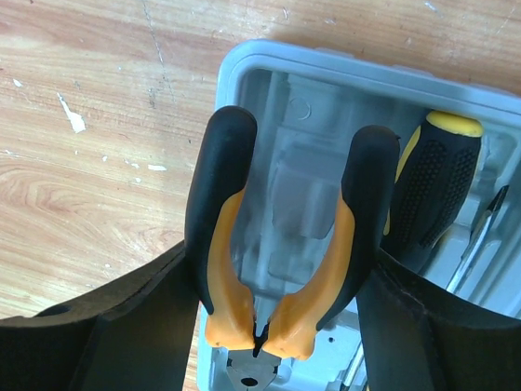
**Question:** Which is nearer the left edge of the frame, the orange-and-black-handled pliers seen at x=304, y=311 or the black-and-yellow screwdriver seen at x=439, y=158?
**Answer:** The orange-and-black-handled pliers.

**Question:** Suppose the black-and-yellow screwdriver seen at x=439, y=158 is pushed on its left side, camera view. Does it slide toward the orange-and-black-handled pliers seen at x=304, y=311?
**Answer:** No.

